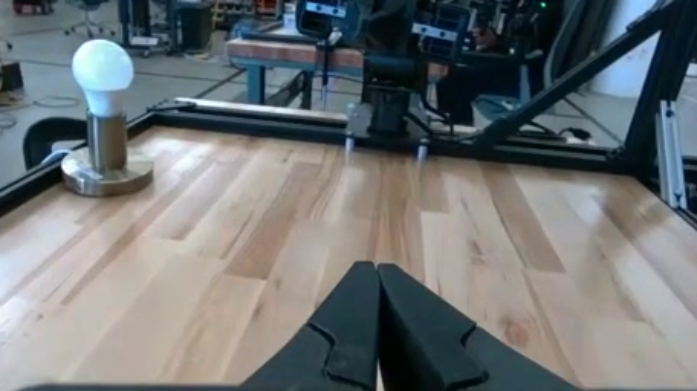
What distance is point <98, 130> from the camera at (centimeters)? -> It's 53.6 cm away.
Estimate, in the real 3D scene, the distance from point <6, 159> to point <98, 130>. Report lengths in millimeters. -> Straight line: 3033 mm.
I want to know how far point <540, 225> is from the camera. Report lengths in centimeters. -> Approximately 56.1 cm.
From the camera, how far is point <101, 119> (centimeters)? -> Maybe 53.1 cm.
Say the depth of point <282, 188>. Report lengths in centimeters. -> Its depth is about 60.3 cm.
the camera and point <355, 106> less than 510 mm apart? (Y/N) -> N
